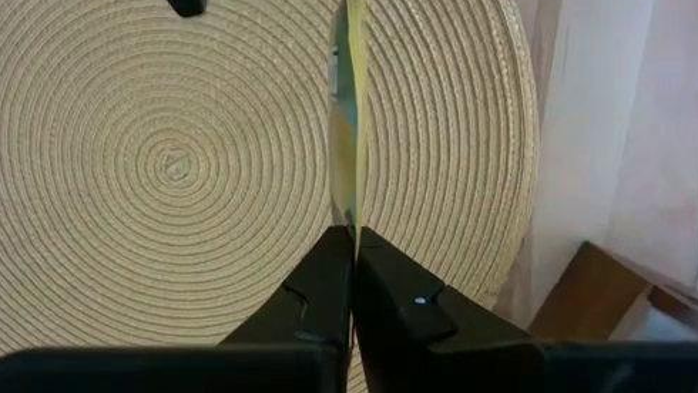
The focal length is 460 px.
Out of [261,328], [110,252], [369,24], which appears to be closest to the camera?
[261,328]

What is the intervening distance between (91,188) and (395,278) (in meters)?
0.208

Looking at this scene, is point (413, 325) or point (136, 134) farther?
point (136, 134)

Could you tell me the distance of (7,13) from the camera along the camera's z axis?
0.206m

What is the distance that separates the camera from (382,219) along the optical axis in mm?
248

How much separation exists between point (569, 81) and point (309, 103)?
129 mm

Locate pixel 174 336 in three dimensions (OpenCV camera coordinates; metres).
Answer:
(-0.098, 0.079, 0.257)

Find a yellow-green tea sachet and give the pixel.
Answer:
(349,118)

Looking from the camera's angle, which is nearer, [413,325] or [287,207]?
[413,325]

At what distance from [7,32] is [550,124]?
0.273 meters

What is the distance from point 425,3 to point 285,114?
86mm

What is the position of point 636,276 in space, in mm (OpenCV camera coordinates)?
(132, 37, 225)

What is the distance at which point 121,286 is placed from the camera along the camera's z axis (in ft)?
0.811

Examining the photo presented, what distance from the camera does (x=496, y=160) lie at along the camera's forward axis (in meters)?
0.244

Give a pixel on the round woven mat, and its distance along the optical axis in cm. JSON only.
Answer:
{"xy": [74, 161], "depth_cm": 22.8}

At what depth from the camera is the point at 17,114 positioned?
0.219 m

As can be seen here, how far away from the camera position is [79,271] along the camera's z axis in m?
0.244

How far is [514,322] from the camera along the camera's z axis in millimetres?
270

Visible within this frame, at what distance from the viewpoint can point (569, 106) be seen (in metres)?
0.239
